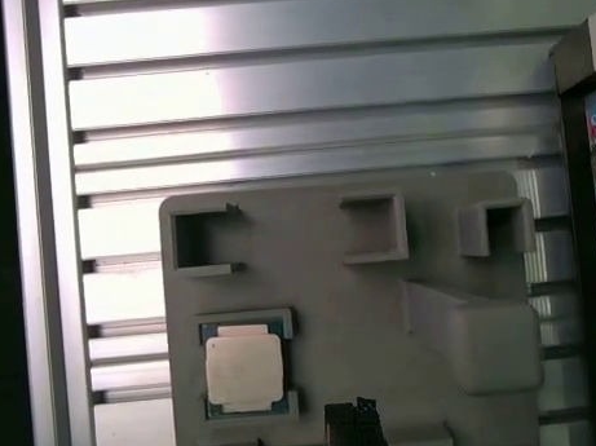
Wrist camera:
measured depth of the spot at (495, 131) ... 0.32 metres
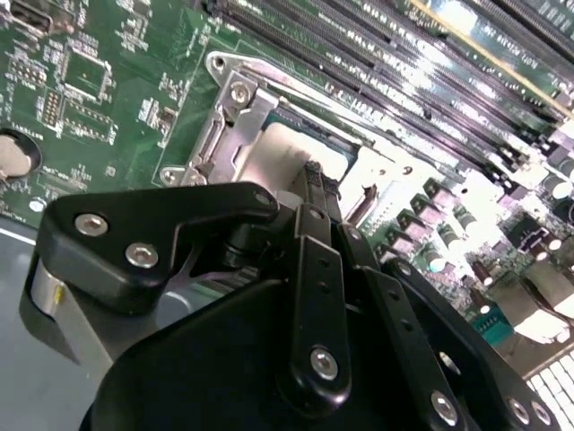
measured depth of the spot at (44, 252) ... 0.07 metres
